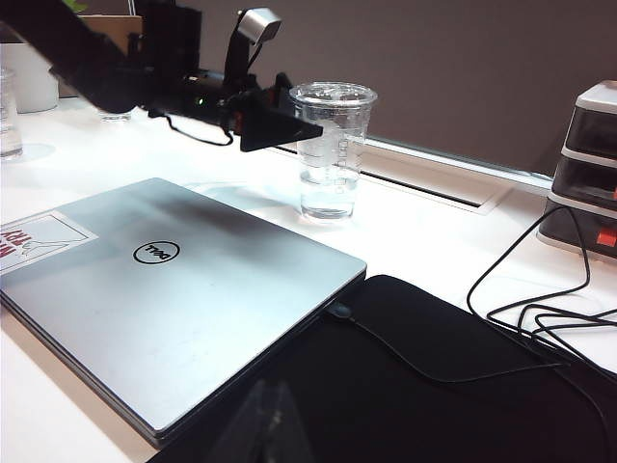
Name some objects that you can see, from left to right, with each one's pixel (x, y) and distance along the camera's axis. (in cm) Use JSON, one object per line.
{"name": "clear plastic cup", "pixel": [11, 142], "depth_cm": 64.8}
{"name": "silver laptop", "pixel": [159, 294], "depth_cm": 34.9}
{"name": "clear plastic cup", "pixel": [330, 172], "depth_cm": 47.0}
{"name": "black desk mat", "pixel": [355, 401], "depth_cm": 27.9}
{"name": "small plastic drawer organizer", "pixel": [585, 176], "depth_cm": 44.6}

